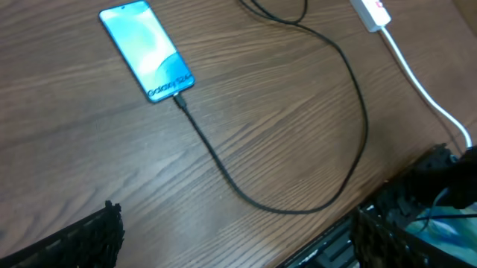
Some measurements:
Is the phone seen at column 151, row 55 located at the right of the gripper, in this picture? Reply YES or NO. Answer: NO
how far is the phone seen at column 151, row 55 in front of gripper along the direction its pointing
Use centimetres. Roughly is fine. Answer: 30 cm or so.
